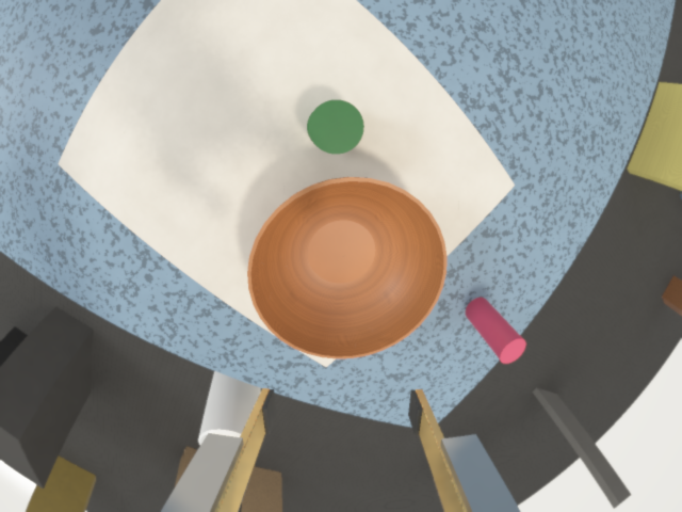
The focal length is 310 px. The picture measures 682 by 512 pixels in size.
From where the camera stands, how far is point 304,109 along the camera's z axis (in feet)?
0.823

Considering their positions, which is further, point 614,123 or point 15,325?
point 15,325

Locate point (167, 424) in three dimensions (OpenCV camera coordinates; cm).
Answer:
(-89.5, 86.8, 128.8)

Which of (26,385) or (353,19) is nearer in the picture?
(353,19)

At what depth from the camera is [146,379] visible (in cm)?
115.4

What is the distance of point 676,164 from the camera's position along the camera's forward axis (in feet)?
2.550

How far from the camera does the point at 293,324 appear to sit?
28.9cm

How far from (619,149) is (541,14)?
0.731 ft

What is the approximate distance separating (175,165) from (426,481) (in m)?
2.531

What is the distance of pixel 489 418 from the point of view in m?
1.611

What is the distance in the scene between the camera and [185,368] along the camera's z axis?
1150 mm

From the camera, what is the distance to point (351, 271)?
0.315 m

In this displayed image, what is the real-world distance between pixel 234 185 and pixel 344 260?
0.420ft

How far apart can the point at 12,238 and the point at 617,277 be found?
231.2cm

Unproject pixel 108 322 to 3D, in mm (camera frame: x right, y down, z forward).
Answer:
(-955, 273, 1019)

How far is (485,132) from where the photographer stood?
0.278 metres

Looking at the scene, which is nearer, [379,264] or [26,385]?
[379,264]
